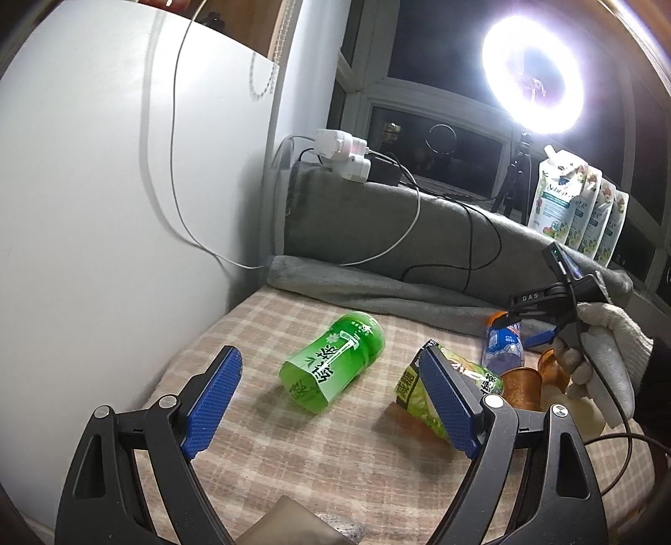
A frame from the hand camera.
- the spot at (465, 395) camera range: 3 inches
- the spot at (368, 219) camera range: 16 inches
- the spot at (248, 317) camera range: 14 inches
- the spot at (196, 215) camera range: 11 inches
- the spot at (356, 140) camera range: 15 inches
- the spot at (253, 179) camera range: 16 inches
